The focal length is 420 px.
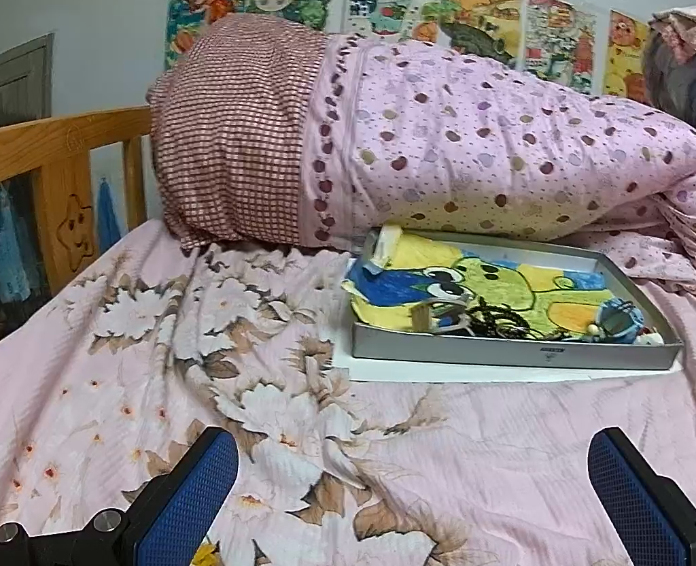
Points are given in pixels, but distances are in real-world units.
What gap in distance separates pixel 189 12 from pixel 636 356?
1347 mm

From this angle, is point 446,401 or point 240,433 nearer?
point 240,433

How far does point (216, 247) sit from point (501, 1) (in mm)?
1112

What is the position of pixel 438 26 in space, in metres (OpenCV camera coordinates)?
(0.237, -0.759, 1.043)

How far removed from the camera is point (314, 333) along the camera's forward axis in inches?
15.13

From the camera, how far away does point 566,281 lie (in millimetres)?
517

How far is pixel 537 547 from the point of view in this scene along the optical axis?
7.26 inches

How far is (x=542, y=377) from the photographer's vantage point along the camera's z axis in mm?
341

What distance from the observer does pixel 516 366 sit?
35.6 centimetres

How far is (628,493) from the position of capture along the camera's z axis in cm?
6.7

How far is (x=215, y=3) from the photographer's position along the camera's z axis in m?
0.990

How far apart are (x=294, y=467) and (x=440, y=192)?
381 millimetres

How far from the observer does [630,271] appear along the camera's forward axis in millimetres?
523

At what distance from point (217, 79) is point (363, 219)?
12.21 inches

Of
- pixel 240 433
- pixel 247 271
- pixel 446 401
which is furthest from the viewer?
pixel 247 271

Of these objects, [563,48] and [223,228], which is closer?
[223,228]

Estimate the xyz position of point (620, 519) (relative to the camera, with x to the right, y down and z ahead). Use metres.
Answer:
(0.060, 0.054, 0.069)

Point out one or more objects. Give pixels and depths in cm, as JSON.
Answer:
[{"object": "shallow grey box", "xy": [516, 355], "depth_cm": 35.0}, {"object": "rolled pink quilt", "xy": [475, 146], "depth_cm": 48.9}]
